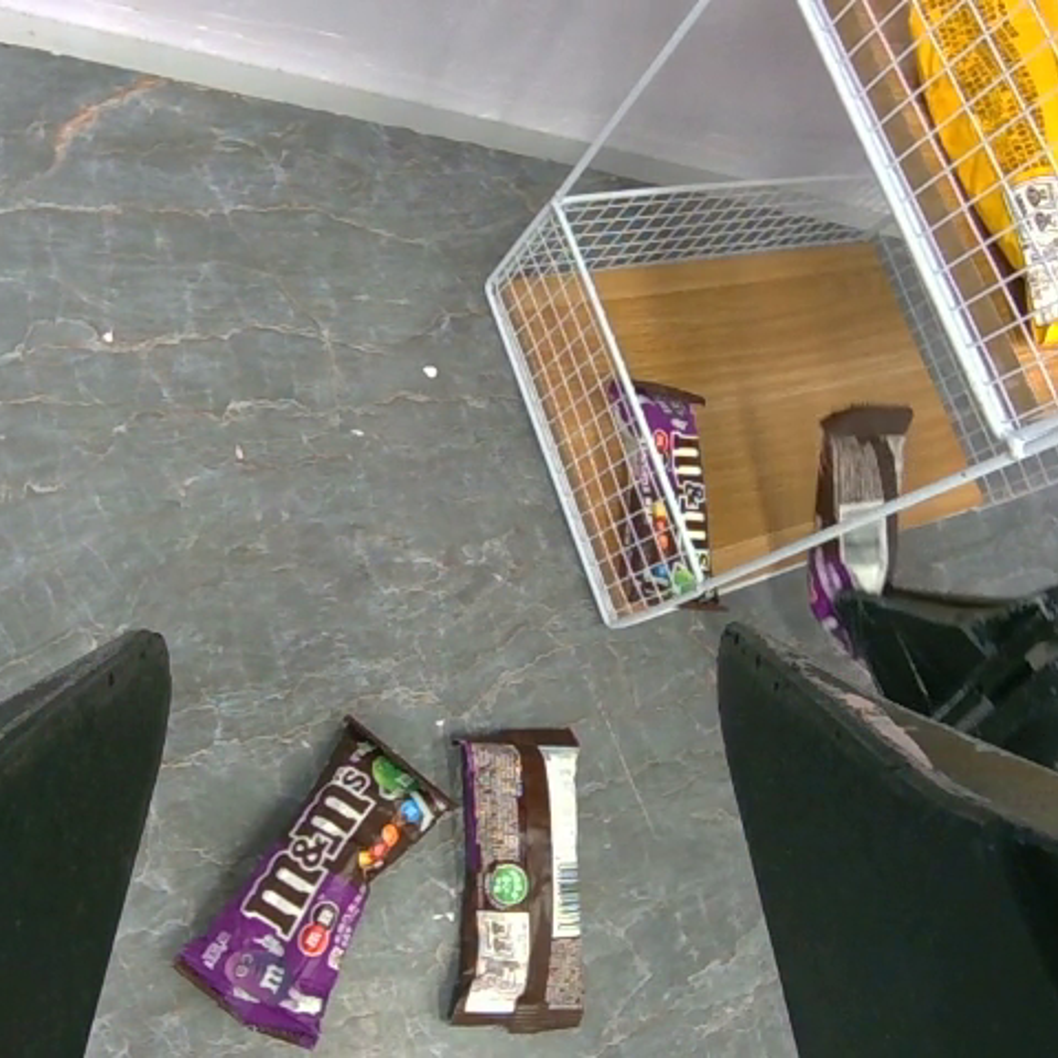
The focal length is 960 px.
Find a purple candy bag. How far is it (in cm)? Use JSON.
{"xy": [263, 957], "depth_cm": 36.2}
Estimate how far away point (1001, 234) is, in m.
0.27
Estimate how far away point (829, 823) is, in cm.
10.5
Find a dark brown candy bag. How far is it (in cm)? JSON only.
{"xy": [523, 964], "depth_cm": 40.5}
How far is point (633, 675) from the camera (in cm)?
48.8
